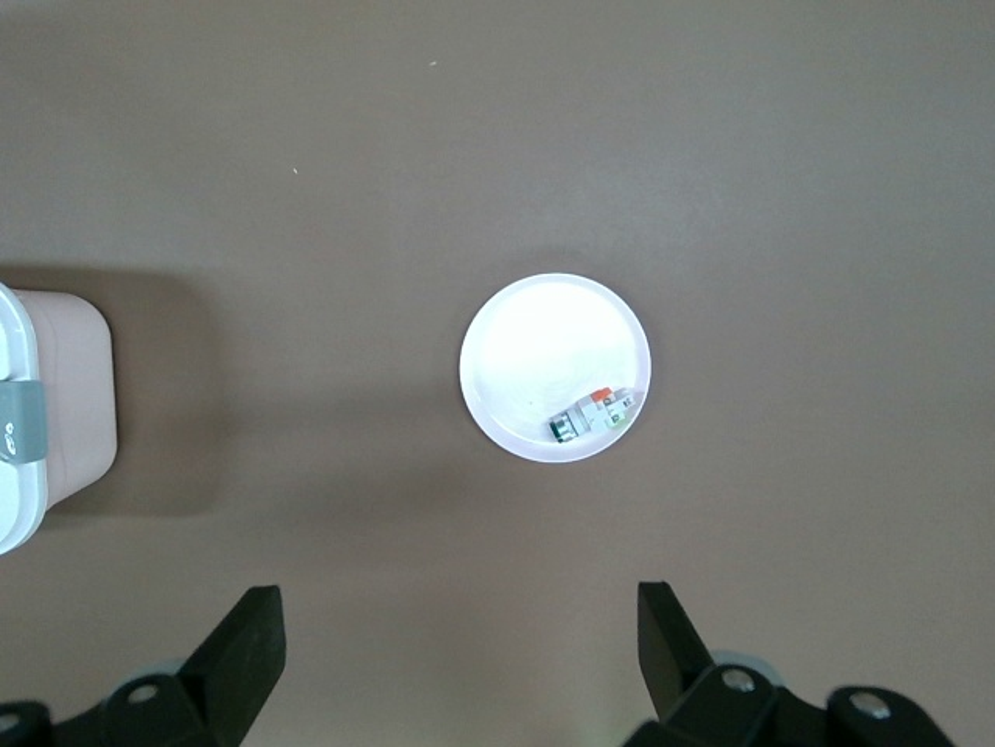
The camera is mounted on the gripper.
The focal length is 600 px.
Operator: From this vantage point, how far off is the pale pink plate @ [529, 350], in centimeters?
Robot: 57.7
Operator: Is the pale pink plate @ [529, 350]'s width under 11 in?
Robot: Yes.
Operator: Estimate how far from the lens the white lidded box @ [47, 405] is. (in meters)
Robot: 0.499
